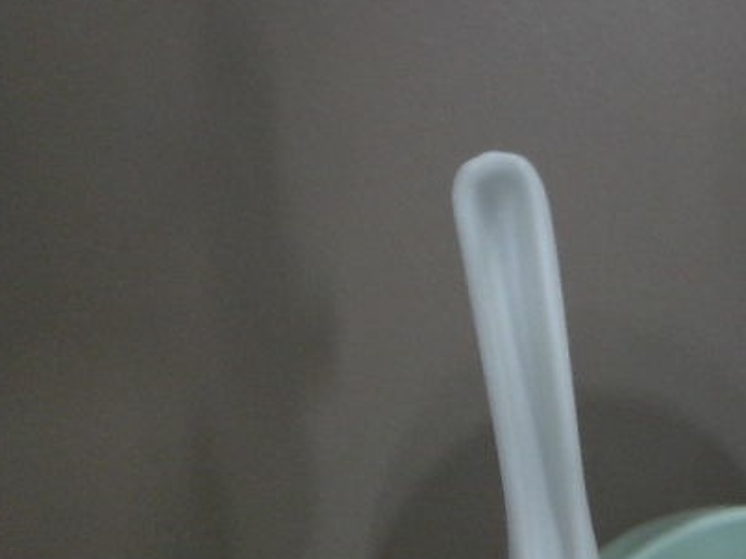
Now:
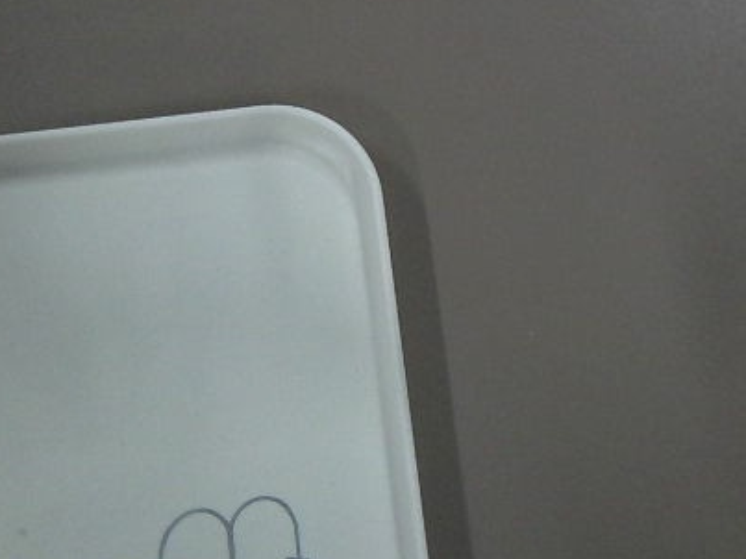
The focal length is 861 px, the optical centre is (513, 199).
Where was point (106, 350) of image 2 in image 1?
out of view
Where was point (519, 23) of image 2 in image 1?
out of view
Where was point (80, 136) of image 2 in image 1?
out of view
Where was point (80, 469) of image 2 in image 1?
out of view
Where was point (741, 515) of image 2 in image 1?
[252, 287]
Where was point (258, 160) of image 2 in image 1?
out of view
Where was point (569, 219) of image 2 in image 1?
out of view
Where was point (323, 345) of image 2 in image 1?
out of view
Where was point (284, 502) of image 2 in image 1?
out of view
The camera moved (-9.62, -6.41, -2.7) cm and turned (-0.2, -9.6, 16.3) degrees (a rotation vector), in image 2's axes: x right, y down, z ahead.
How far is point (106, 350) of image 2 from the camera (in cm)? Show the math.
Match in image 1: out of view, so can't triangulate
Estimated depth: about 26.9 cm
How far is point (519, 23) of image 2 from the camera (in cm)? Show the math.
Match in image 1: out of view, so can't triangulate
Estimated depth: about 30.3 cm
